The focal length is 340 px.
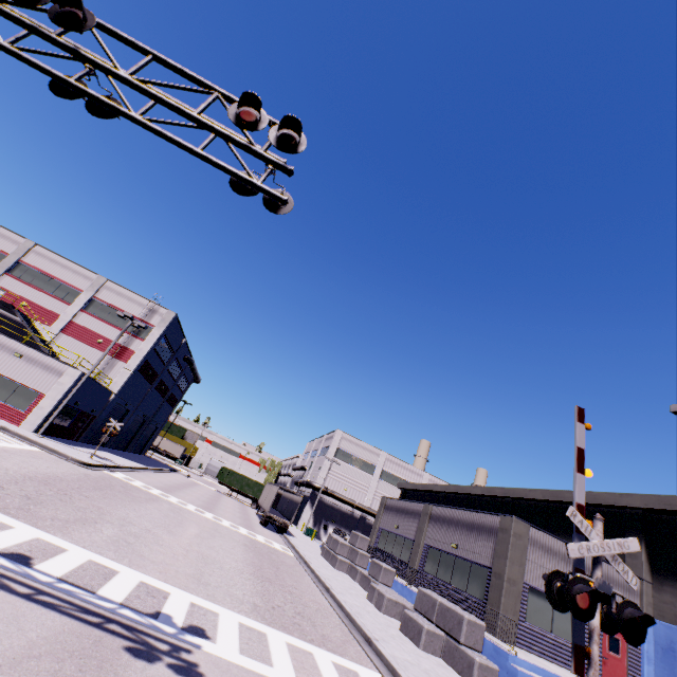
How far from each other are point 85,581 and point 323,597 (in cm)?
1212

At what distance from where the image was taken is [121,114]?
22.3 ft

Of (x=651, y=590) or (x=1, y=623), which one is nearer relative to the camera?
(x=1, y=623)

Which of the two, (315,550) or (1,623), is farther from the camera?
(315,550)

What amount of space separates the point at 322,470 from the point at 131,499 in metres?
35.7

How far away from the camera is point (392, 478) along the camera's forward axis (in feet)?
176

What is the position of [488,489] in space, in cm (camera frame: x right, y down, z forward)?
(1345, 1355, 3042)

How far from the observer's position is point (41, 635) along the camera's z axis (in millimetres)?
5309

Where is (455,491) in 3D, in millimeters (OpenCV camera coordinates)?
(11956, 15635, 34625)

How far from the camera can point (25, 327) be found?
32906mm

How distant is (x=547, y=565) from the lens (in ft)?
54.5

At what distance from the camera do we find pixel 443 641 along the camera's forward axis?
13922mm

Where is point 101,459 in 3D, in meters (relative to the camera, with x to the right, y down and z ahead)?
(-18.10, 9.23, 25.80)

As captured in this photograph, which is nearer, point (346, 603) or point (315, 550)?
point (346, 603)

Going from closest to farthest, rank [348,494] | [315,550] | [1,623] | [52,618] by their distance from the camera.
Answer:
[1,623] → [52,618] → [315,550] → [348,494]

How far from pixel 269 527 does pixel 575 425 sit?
116 ft

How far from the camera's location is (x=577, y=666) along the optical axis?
247 inches

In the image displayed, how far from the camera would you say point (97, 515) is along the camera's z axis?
12680 mm

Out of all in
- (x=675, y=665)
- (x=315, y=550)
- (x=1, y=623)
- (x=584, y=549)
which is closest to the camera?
(x=1, y=623)

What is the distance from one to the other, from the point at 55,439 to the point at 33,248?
2290 centimetres

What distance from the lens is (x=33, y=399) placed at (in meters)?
24.5

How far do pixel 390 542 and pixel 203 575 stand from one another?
19898 mm

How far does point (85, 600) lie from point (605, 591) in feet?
34.4
